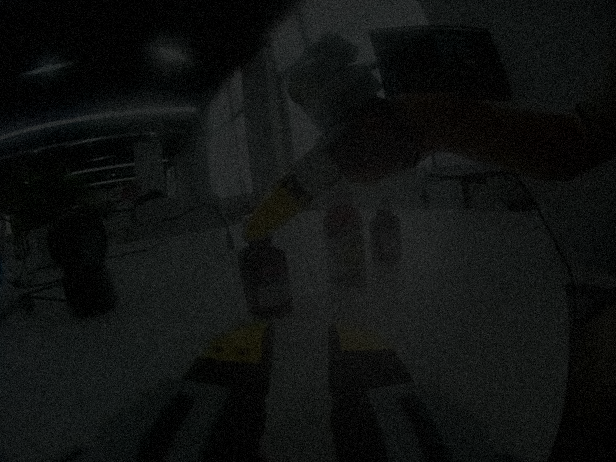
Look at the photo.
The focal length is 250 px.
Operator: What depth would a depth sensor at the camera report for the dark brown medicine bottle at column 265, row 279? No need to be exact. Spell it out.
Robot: Twenty-two centimetres
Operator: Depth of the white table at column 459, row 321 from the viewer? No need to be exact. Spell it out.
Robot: Seventeen centimetres
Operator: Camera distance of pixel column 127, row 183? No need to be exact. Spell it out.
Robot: Three hundred ninety-seven centimetres
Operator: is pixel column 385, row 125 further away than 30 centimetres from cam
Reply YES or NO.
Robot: NO
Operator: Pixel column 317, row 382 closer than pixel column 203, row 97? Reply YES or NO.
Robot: YES
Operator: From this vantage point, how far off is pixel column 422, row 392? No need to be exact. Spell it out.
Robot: Six centimetres
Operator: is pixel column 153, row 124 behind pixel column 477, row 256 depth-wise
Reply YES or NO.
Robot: YES
